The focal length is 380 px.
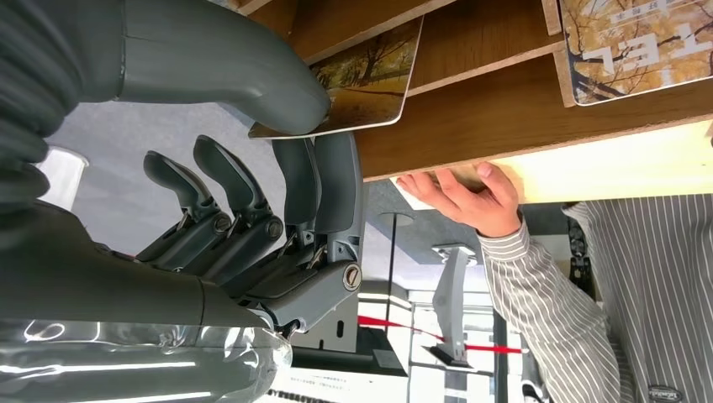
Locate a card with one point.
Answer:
(370,81)

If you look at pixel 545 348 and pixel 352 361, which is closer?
pixel 545 348

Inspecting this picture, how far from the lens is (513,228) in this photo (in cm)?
42.9

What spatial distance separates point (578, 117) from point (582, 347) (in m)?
0.479

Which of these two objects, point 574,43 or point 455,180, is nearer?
point 574,43

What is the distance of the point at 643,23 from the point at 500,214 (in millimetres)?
340

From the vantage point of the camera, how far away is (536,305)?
466 mm

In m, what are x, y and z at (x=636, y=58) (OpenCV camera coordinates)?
(0.061, -0.031, 0.081)

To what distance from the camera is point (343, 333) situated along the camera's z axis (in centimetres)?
81.8

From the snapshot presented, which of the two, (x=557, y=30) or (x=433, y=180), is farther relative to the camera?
(x=433, y=180)

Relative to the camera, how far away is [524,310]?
0.475 metres

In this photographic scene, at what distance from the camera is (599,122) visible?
0.100 m

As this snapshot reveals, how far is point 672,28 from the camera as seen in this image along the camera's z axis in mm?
78

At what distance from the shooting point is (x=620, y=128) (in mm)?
98

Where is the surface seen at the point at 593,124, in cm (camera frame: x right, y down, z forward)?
(6.4, -2.1, 10.1)

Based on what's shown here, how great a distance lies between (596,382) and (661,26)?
1.764 ft

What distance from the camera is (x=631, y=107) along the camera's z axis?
98 mm

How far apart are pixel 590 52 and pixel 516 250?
401mm
